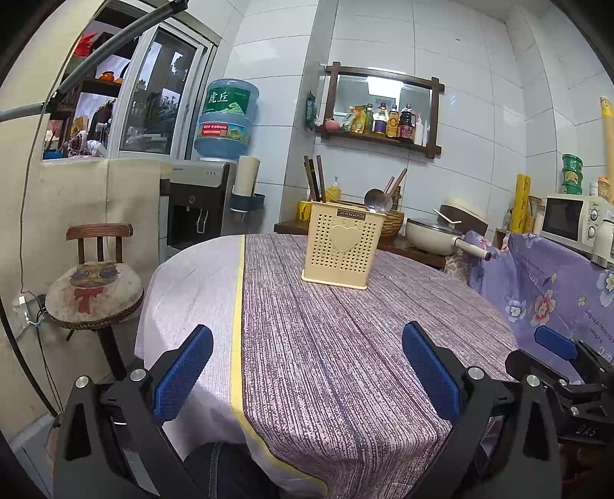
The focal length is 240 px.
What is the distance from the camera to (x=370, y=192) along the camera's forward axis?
17.99 inches

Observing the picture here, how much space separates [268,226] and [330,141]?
691 millimetres

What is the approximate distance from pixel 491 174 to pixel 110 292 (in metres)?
1.894

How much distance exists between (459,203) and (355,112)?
0.791 metres

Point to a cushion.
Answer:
[94,292]

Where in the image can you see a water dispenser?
[200,207]

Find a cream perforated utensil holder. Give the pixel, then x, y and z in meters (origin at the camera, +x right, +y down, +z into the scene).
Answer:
[340,246], at (0.062, -0.021, 0.433)

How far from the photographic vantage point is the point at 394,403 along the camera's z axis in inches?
7.30

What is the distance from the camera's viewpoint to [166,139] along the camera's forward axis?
35.08 inches

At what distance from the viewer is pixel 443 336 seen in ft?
1.021

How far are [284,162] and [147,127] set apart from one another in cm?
70.5

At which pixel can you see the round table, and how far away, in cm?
(345, 365), 23.9 cm

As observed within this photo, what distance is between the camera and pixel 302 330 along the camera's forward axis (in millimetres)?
295

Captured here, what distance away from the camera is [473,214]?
100.5 centimetres

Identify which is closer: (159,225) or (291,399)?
(291,399)

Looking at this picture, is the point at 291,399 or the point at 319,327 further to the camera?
the point at 319,327

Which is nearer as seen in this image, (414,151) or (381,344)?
(381,344)

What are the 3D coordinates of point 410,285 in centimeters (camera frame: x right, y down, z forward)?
(24.3, 6.6, 52.0)

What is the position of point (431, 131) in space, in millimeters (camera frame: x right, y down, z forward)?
(742, -759, 1120)

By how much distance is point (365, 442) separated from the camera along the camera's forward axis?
14.1 cm

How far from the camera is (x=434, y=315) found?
38.2 cm

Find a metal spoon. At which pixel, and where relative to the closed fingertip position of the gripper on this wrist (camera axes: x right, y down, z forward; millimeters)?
[377,202], offset (140, -147, 320)
